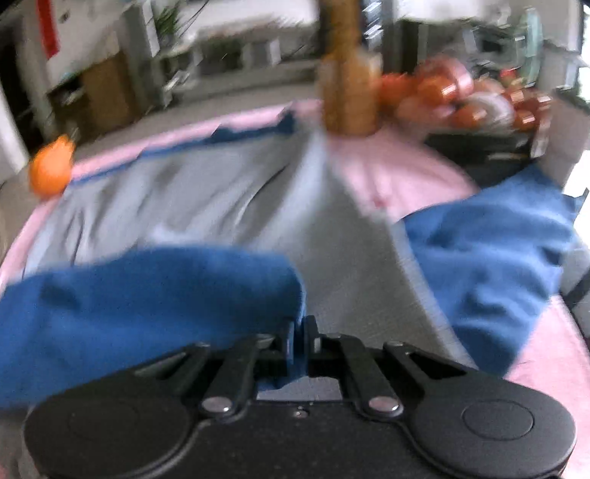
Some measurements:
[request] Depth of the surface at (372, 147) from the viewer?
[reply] 11.8 inches
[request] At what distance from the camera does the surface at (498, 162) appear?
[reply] 11.2 inches
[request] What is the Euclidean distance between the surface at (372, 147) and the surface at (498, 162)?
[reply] 6.8 inches
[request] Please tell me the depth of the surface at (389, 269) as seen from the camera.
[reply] 6.0 inches
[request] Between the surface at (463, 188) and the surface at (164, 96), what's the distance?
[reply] 88.0 inches
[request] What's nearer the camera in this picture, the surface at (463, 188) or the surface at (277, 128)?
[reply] the surface at (463, 188)
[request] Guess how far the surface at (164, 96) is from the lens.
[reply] 71.7 inches
